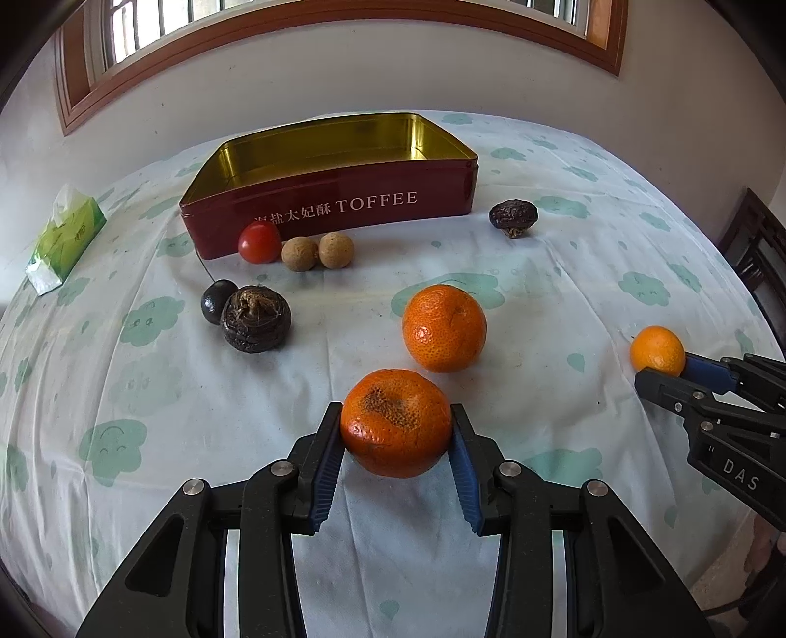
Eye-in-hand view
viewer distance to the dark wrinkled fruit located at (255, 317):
5.4 in
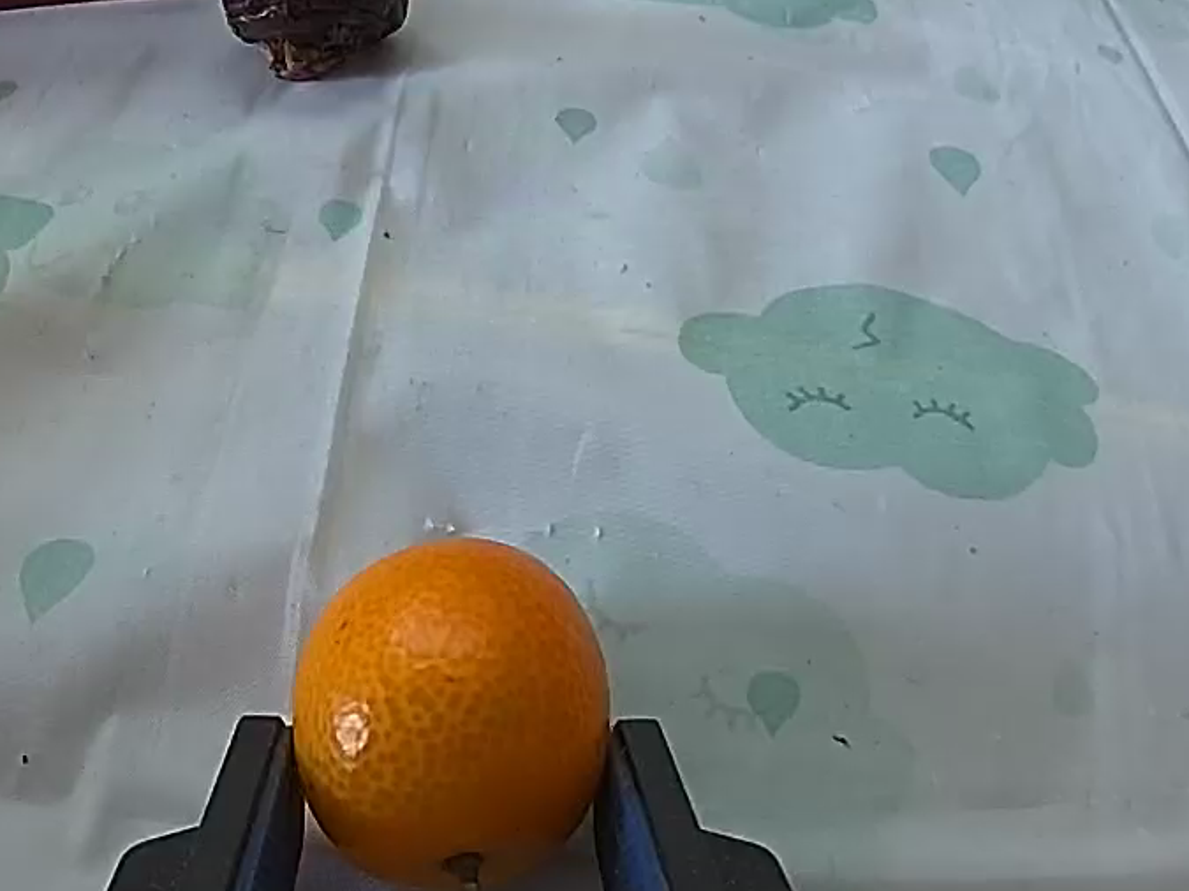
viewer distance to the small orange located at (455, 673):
4.2 in
